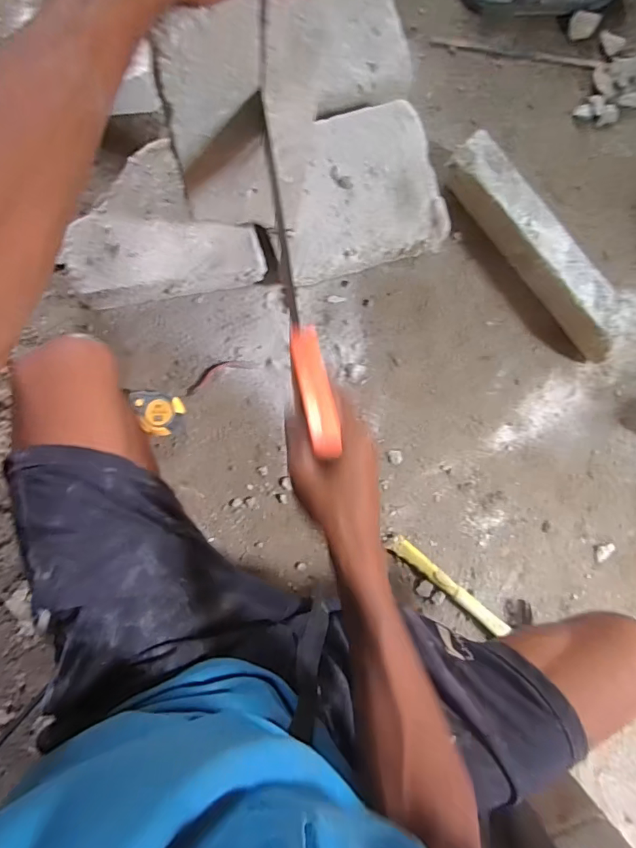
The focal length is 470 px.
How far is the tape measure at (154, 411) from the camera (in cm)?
69.2
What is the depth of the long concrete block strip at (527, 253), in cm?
71.1
